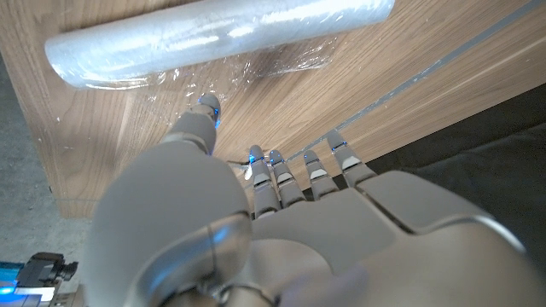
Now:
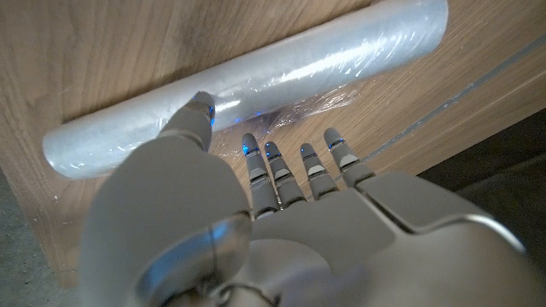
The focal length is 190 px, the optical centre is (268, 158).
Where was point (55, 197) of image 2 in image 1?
[58, 119]
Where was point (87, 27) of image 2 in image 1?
out of view
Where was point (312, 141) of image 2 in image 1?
[291, 98]
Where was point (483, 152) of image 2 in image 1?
[452, 133]
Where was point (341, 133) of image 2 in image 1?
[319, 94]
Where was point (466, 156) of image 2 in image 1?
[437, 136]
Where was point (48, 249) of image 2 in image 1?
[50, 173]
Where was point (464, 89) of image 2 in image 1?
[432, 65]
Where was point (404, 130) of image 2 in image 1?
[378, 99]
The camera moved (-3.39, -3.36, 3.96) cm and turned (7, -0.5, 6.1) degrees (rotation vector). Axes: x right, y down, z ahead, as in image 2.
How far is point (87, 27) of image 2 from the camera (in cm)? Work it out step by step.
In image 1: out of view, so can't triangulate
Depth by eye ≈ 12.8 cm
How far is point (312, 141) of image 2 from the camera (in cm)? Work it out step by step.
In image 1: (291, 98)
Lens distortion: small
With the camera's turn undone = (291, 98) rotated by (-7, 0.5, -6.1) degrees = (287, 121)
Disparity in x = 287 − 312 = -25 px
Pixels from centre = 287 − 268 = 19 px
Depth = (focal length × move right − pixels from centre × move ahead) ÷ disparity = (190 × (-3.39) − 19 × 3.96) ÷ (-25) = (-644.1 − 75.24) ÷ (-25) = -719.34 ÷ (-25) = 28.8 cm
